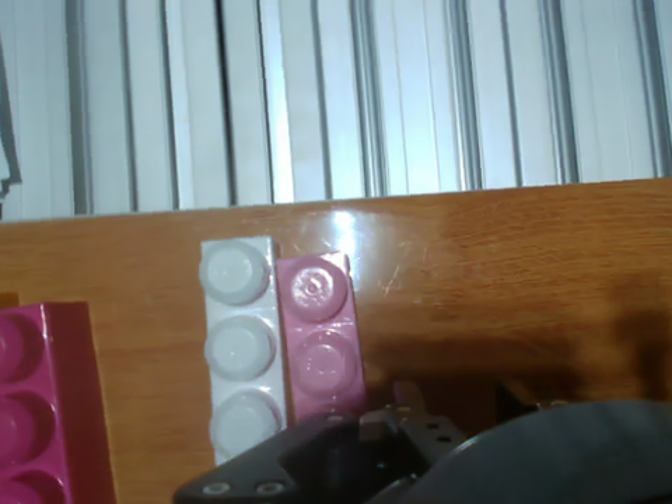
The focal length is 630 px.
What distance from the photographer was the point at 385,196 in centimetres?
29.5

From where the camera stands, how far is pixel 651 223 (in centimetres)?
28.9

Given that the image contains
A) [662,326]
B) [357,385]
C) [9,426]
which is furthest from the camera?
[662,326]

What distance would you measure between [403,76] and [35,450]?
0.22 m

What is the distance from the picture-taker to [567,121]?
0.973 ft

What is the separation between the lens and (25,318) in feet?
0.83

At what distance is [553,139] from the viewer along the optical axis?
29.6cm

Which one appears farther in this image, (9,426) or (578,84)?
(578,84)

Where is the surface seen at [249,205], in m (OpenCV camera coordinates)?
(-0.040, -0.022, 0.298)

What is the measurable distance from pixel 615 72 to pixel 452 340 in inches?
5.85

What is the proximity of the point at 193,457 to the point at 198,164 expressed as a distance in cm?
13.5

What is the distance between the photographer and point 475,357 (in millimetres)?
287

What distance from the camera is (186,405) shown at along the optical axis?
289mm

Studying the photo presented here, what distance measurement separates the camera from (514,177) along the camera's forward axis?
0.29 meters

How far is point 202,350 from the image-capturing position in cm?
29.1

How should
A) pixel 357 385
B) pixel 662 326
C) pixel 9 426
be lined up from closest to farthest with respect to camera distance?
pixel 9 426
pixel 357 385
pixel 662 326

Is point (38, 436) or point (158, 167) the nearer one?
point (38, 436)

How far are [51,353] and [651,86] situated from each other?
29.1cm

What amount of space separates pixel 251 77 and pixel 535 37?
0.14 m

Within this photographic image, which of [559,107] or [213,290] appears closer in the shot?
[213,290]

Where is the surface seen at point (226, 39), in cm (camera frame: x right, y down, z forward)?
(-5.3, -10.2, 30.6)

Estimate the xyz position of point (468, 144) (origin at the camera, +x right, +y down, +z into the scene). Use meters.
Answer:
(0.062, -0.050, 0.297)

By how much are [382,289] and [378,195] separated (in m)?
0.04
